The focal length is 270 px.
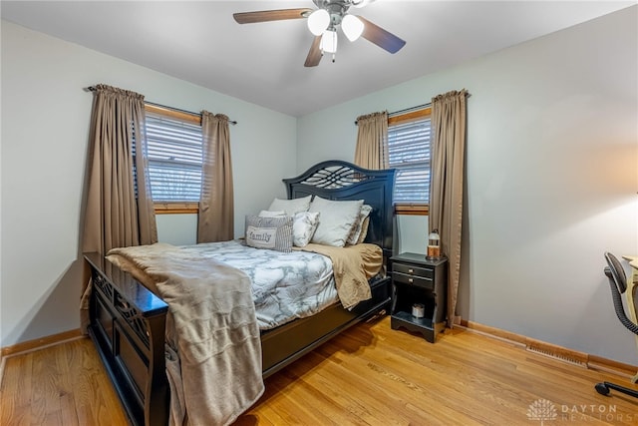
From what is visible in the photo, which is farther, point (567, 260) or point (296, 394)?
point (567, 260)

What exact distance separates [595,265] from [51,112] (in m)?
4.29

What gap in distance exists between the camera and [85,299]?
7.25ft

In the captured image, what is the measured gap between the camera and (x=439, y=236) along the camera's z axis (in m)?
2.46

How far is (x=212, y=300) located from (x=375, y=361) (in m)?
1.35

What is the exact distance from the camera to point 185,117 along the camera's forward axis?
2857 mm

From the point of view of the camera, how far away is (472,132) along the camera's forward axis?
241cm

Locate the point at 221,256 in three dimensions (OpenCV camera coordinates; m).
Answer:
(-0.78, 0.35, 2.12)

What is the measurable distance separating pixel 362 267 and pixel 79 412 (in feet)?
6.63

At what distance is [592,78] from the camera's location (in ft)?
6.19

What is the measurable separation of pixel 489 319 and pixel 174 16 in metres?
3.46

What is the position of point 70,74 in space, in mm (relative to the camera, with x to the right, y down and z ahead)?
(-2058, -1147, 2193)

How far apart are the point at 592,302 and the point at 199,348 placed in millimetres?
2595

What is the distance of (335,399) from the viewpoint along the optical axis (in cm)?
156

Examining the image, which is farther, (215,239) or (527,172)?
(215,239)

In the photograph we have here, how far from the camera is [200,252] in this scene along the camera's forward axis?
228cm

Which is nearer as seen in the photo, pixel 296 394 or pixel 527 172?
pixel 296 394

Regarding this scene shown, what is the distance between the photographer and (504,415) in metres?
1.45

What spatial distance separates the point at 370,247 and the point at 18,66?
3.20 metres

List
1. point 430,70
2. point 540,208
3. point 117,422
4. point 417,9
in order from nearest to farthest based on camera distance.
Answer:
point 117,422 < point 417,9 < point 540,208 < point 430,70

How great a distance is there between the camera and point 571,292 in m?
1.98

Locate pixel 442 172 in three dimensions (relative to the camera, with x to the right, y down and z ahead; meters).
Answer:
(1.15, -0.38, 2.48)

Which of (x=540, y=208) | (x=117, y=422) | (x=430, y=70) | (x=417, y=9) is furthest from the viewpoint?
(x=430, y=70)
